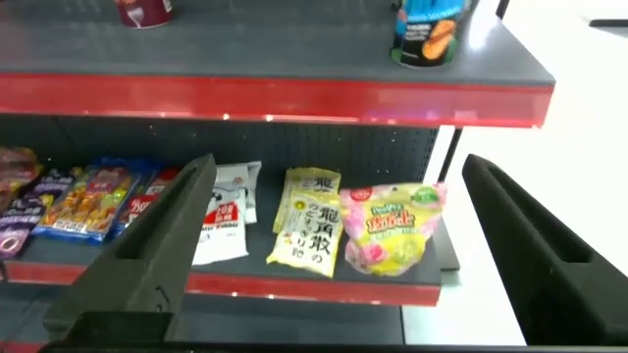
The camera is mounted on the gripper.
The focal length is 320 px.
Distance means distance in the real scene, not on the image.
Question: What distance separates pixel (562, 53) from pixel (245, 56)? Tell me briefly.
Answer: 106.9 inches

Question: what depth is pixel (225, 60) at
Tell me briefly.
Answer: Approximately 13.2 inches.

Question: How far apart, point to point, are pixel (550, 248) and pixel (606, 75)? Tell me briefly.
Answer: Roughly 108.1 inches.

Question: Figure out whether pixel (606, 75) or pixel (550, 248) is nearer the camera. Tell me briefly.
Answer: Pixel (550, 248).

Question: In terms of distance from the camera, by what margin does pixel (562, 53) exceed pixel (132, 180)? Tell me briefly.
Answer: Around 58.5 inches, I think.

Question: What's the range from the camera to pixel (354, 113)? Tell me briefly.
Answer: Approximately 12.4 inches.

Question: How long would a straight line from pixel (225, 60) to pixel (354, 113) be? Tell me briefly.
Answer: roughly 5.8 inches

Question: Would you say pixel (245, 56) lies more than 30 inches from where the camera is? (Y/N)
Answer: N

